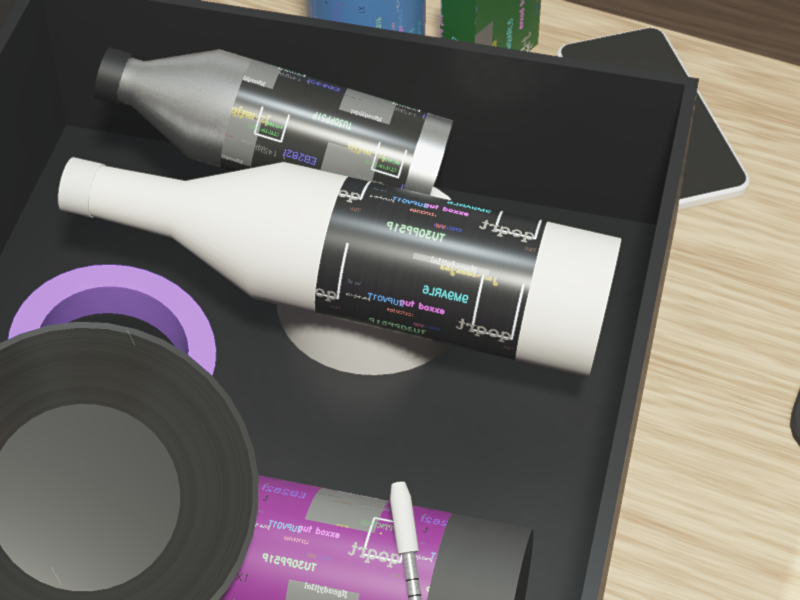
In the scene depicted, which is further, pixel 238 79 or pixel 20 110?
pixel 20 110

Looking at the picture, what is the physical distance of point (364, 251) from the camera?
97.9 cm

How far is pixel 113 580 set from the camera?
886 millimetres

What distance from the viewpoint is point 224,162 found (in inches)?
41.55

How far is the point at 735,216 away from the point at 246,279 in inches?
13.09

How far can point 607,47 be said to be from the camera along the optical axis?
1.249 metres

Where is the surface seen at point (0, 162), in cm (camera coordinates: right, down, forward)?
(-23.5, -8.1, 110.9)

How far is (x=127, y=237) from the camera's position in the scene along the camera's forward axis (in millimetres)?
1145

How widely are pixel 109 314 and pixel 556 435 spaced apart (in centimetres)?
27.2

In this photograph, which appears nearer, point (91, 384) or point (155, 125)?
point (91, 384)

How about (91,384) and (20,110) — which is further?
(20,110)

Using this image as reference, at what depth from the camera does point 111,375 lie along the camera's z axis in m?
0.908

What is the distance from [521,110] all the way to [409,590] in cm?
34.2

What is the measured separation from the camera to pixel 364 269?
980 mm

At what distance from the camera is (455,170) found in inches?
45.55

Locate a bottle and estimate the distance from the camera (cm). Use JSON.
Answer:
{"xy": [375, 255], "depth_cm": 97.9}

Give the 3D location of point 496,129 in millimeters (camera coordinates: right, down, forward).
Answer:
(58, -102, 1123)

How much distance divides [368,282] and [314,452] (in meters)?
0.114
